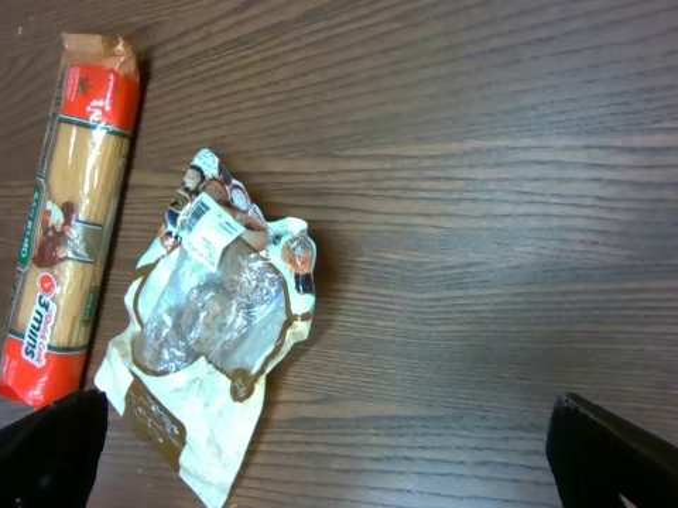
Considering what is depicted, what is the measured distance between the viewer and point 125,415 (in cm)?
36.4

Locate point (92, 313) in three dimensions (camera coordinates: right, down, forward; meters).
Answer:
(-0.206, 0.050, 0.374)

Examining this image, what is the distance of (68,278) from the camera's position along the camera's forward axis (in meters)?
0.35

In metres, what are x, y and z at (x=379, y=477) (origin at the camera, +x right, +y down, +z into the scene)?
(0.025, 0.143, 0.293)

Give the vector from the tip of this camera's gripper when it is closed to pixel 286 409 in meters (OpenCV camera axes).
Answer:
(-0.034, 0.074, 0.223)

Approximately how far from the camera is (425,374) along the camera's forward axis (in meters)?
0.28

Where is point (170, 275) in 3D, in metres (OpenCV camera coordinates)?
(-0.119, 0.016, 0.319)

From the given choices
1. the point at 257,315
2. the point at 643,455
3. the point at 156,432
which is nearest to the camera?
the point at 643,455

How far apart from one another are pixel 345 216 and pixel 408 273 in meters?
0.06

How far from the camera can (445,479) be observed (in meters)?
0.28

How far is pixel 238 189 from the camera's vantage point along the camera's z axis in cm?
30.8

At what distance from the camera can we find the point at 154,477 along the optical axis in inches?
14.10

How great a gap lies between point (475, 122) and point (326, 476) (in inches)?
9.71

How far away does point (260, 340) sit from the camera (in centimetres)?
29.2

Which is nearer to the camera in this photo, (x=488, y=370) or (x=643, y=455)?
(x=643, y=455)

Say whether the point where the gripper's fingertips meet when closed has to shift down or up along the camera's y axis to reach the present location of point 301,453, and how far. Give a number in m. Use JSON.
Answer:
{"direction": "down", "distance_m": 0.103}

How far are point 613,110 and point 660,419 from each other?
165 millimetres

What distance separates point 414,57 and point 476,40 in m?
0.04

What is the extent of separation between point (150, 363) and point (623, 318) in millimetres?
306

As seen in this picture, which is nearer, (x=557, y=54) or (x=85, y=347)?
(x=557, y=54)

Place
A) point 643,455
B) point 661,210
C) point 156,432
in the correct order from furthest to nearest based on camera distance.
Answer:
point 156,432
point 661,210
point 643,455

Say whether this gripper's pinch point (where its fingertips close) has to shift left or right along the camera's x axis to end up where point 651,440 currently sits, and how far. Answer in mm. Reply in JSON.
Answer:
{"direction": "right", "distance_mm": 53}

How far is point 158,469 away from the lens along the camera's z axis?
35.7cm

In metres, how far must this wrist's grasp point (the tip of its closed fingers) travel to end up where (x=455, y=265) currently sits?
0.20

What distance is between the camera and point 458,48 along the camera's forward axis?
11.01 inches

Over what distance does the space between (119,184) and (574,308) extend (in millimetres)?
340

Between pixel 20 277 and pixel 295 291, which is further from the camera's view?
pixel 20 277
